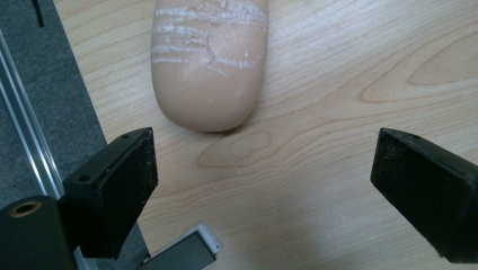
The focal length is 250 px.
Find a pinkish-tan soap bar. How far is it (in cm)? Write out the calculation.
Position in the image: (210, 36)
Edge pixels: (152, 65), (263, 65)
Size in pixels = 263 - 152 = 111 px
Actual size ≈ 5.3 cm
Distance from the camera = focal length * actual size / size in pixels = 250 * 5.3 / 111 = 11.9 cm
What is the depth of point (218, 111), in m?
0.117
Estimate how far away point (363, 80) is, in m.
0.136
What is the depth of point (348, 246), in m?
0.142
